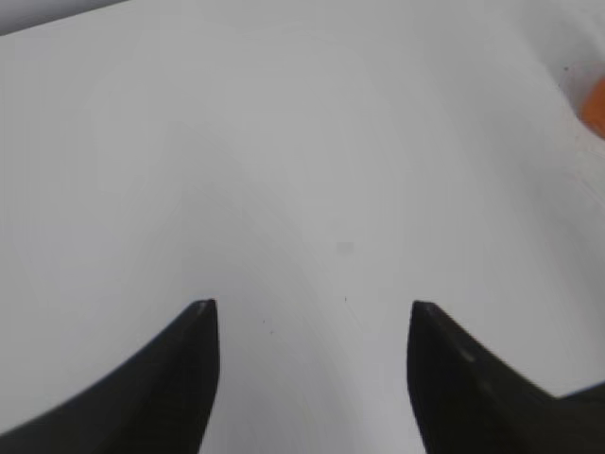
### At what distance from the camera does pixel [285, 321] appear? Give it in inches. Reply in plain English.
It's roughly 14 in from the lens.

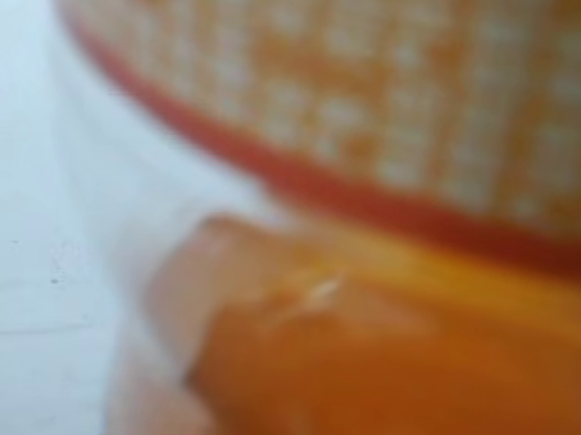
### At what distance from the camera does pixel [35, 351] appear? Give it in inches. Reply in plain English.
It's roughly 6 in from the lens.

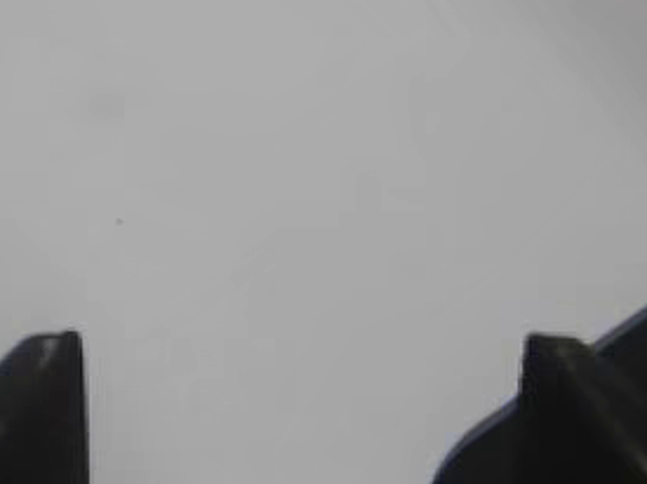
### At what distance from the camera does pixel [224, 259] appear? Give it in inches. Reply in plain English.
It's roughly 14 in from the lens.

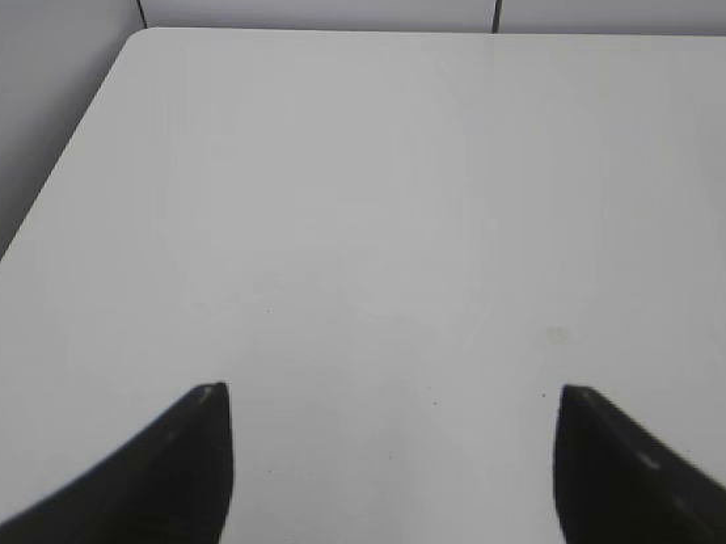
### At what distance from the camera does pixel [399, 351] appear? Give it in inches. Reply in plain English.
It's roughly 15 in from the lens.

